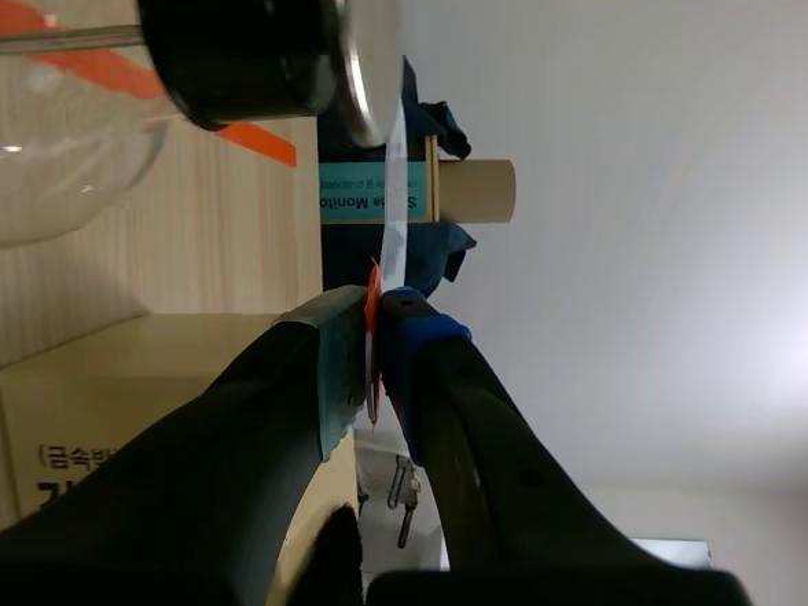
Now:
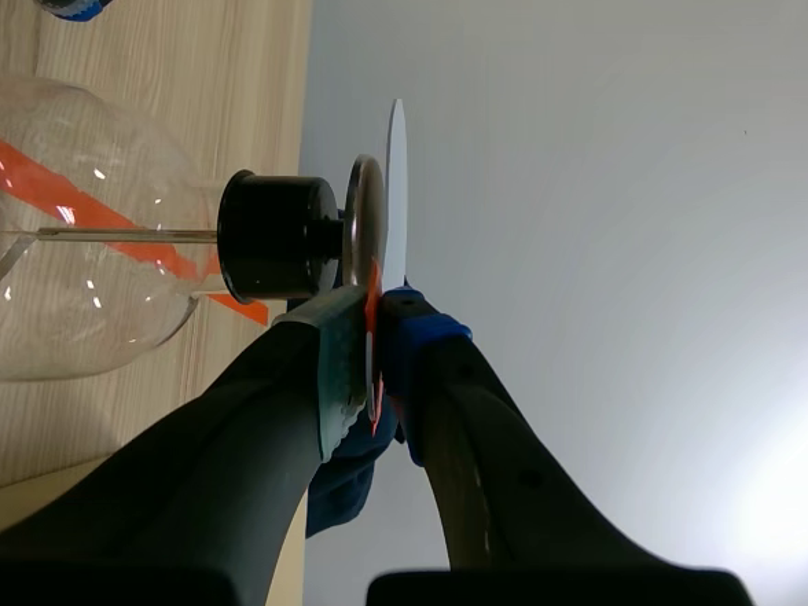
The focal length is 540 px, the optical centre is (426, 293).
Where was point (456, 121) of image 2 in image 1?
out of view
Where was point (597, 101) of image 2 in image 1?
out of view
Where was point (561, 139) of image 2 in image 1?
out of view
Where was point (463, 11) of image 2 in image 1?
out of view
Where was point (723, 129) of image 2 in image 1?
out of view
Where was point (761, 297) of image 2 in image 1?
out of view
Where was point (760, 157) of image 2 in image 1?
out of view
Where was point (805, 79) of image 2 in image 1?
out of view
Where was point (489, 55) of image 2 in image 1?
out of view
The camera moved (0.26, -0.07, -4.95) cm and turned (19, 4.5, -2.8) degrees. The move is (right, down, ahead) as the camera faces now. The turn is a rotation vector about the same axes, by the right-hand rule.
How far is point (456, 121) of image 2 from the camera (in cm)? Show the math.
Match in image 1: out of view, so can't triangulate
Depth by eye ≈ 93.5 cm
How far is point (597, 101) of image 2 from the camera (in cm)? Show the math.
Match in image 1: out of view, so can't triangulate
Depth by eye ≈ 91.4 cm
